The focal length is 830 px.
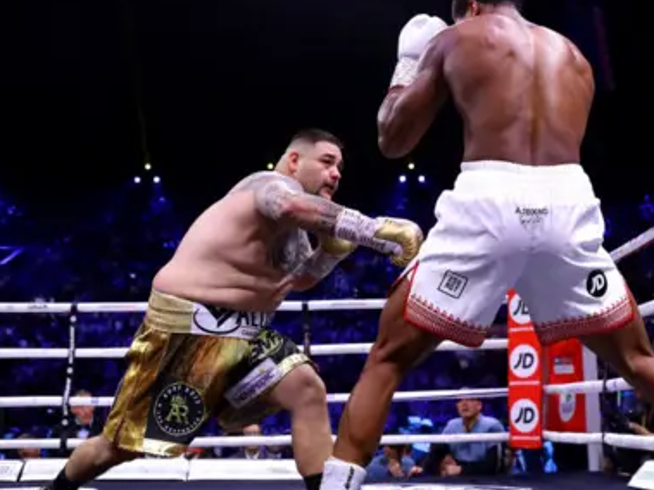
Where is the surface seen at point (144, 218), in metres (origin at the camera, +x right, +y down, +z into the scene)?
(-2.80, -0.41, 13.17)

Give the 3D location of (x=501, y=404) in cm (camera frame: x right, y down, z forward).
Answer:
(246, 226, 1151)

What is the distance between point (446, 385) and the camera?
11.2m

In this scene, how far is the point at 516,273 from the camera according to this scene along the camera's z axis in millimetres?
1625

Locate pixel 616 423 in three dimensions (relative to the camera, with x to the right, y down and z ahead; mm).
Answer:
(1408, 869, 3899)

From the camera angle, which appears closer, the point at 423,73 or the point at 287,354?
the point at 423,73

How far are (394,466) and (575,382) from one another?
1.55m

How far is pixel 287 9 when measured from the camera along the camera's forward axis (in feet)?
32.0

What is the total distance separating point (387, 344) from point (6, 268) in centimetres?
1194

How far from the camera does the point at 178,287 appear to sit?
2.17 meters

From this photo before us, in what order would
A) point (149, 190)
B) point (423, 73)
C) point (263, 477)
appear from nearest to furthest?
point (423, 73) < point (263, 477) < point (149, 190)

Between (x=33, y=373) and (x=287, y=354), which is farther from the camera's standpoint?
(x=33, y=373)

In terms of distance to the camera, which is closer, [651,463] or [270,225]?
[270,225]

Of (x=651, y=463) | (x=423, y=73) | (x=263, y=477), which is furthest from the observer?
(x=263, y=477)

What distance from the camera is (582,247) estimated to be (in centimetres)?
160

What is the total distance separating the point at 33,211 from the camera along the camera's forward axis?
42.7 ft

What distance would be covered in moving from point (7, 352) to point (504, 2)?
3.17m

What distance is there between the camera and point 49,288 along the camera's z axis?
41.2ft

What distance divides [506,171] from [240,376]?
936 millimetres

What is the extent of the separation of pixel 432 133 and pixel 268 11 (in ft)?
10.1

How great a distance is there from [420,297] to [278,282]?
68cm

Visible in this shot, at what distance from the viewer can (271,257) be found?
2.22 metres

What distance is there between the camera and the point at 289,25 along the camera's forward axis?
10085 mm
